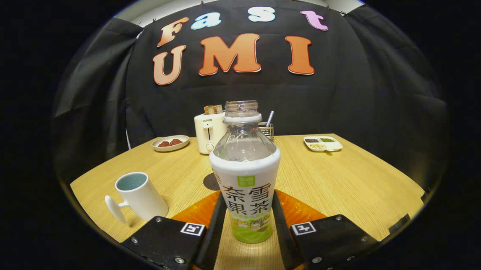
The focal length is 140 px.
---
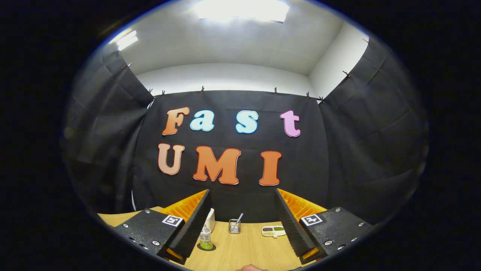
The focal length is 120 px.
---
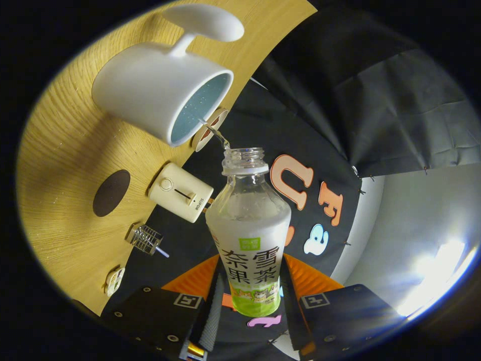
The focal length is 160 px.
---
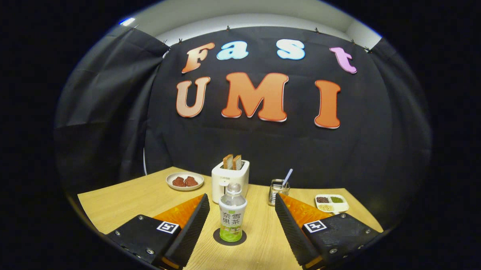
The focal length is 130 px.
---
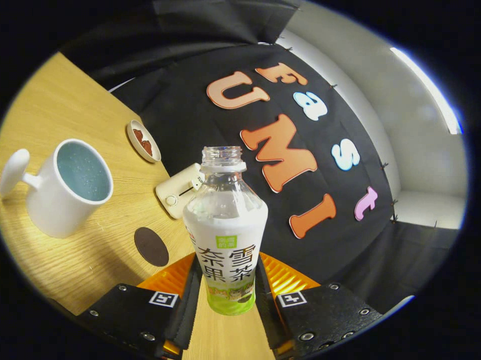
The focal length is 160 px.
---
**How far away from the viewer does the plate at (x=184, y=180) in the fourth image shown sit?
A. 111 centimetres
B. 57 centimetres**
B.

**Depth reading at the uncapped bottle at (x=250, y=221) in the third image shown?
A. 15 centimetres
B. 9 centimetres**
B.

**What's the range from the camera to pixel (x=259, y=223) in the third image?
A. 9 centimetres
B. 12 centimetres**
A.

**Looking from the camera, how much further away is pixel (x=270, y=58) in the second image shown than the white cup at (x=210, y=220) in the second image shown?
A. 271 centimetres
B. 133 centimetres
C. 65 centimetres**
B.

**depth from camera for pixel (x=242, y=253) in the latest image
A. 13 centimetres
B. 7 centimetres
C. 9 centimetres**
C.

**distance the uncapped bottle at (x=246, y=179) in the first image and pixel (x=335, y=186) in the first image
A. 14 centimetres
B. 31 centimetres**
B.

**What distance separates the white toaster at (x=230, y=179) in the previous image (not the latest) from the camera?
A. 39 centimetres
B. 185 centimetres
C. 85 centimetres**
A.

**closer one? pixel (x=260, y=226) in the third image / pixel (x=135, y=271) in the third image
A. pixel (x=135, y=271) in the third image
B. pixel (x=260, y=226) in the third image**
B.

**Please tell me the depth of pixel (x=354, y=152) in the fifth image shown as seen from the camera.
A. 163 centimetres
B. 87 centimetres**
B.

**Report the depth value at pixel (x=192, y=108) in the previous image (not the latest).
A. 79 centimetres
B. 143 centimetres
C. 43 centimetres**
A.

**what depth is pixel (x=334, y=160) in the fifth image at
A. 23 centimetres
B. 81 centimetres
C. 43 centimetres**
B.

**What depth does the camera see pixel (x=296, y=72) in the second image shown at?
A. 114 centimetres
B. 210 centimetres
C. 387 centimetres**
B.

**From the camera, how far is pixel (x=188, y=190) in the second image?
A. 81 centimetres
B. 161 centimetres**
A.

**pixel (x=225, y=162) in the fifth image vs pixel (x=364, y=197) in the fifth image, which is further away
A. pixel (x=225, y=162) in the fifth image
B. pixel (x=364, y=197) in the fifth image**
B.

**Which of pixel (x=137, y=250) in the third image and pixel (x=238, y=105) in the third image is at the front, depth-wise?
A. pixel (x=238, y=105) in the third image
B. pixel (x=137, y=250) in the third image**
B.

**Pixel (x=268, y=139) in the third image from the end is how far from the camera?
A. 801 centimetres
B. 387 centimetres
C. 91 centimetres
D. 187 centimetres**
C.

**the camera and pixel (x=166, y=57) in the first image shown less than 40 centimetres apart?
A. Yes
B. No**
B.

